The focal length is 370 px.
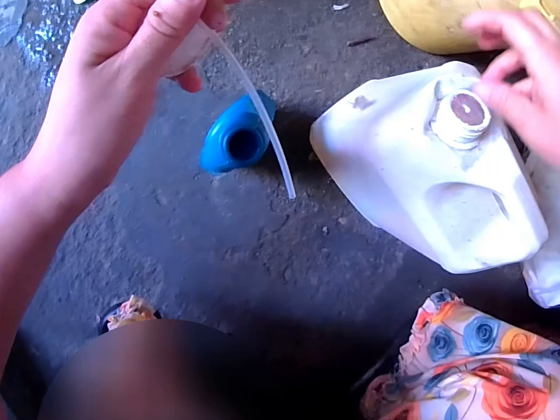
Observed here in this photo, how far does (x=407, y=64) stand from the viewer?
471mm

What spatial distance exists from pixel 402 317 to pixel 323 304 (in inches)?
5.28

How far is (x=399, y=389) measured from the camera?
440 millimetres

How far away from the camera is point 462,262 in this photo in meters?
0.29

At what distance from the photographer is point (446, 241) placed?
290 millimetres

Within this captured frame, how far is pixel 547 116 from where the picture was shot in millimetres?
155

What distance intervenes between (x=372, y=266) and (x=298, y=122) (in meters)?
0.23

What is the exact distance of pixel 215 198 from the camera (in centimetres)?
46.9

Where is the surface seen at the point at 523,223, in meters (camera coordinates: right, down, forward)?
(0.184, 0.012, 0.240)

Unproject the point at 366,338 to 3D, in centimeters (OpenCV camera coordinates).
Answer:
(12.7, 20.2, 54.4)

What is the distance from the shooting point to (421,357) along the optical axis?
0.44 meters

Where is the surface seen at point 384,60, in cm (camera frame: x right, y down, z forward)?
(13.4, -20.5, 46.4)

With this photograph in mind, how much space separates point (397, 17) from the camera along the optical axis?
16.58 inches

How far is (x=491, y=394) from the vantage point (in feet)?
0.81
